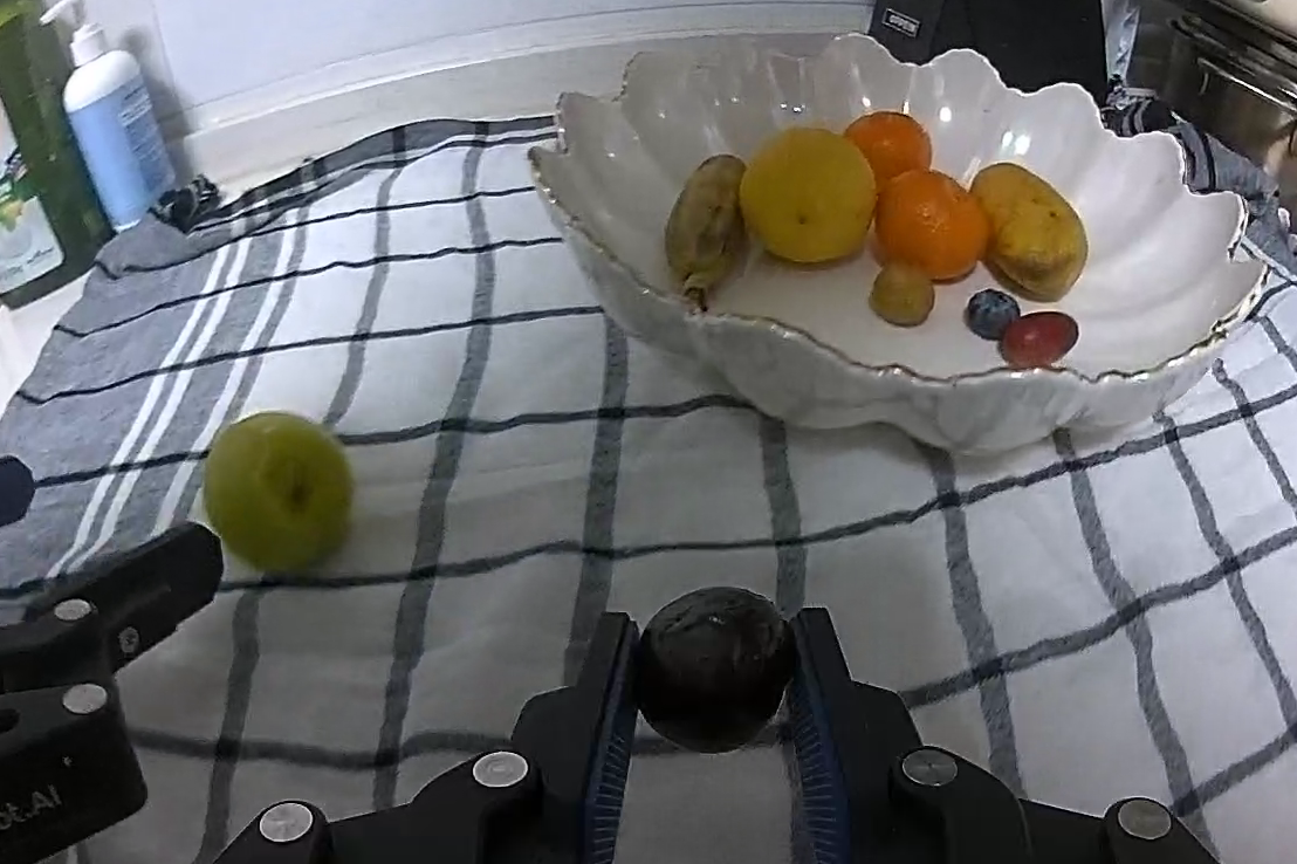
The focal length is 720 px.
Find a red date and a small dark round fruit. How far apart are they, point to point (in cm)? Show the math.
Red date: at (1041, 337), depth ~ 24.0 cm
Small dark round fruit: at (715, 659), depth ~ 10.4 cm
Difference in the image plane ~ 13.8 cm
Depth difference = 24.0 - 10.4 = 13.6 cm
Straight-line distance = sqrt(difference in the image plane**2 + depth difference**2) = sqrt(13.8**2 + 13.6**2) = 19.4 cm
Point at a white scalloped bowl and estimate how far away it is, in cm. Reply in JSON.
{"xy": [794, 342], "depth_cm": 16.2}
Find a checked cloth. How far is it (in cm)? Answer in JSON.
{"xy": [1262, 611], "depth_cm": 18.1}
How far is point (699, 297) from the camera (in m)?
0.263
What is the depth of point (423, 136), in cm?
39.8
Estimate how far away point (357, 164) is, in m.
0.383
